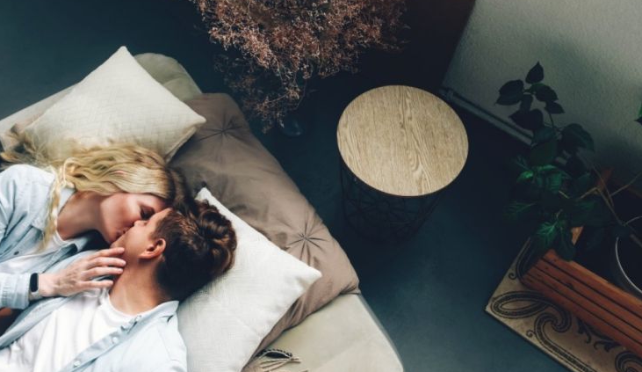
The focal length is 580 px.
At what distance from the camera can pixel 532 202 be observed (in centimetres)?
188

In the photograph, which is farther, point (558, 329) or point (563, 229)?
point (558, 329)

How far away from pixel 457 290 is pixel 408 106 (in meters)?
0.73

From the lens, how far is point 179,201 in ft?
5.52

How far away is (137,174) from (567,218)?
1.31 meters

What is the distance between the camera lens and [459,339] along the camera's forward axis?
6.96 feet

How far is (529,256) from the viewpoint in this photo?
88.4 inches

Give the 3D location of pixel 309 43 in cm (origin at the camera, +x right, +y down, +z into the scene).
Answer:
(-4, -44, 179)

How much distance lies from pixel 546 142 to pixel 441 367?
34.3 inches

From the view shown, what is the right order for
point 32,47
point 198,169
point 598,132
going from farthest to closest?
point 32,47, point 598,132, point 198,169

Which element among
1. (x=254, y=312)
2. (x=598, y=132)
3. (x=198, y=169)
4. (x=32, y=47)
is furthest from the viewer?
(x=32, y=47)

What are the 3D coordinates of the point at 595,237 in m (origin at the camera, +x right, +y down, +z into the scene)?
(0.88, 0.17, 1.86)

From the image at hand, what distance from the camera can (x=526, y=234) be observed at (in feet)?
7.57

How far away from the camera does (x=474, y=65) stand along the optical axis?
235 cm

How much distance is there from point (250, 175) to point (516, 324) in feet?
3.70

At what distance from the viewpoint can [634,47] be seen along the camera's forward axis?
1871 millimetres

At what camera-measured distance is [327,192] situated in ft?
7.84

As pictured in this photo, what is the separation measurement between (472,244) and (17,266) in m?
1.60

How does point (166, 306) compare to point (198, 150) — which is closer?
point (166, 306)

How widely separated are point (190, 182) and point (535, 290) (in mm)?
1332

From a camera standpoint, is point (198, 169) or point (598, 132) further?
point (598, 132)

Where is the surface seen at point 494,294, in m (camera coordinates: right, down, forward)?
(0.66, 0.41, 2.19)

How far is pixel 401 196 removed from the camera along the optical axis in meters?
1.82
